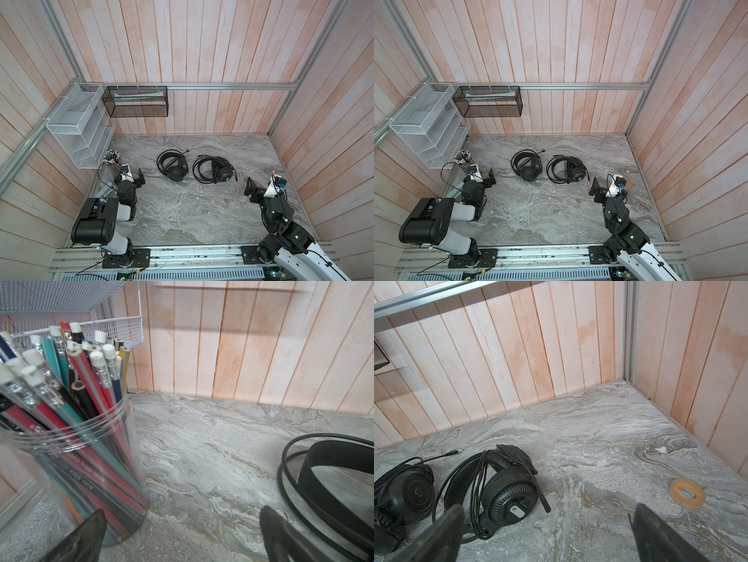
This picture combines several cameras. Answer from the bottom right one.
Moving forward 8.2 cm along where it's aimed, does the hand stay short of the tape roll at <688, 493>?
Yes.
Do I correct left or right to get aligned with the tape roll at <688, 493>?
Right.
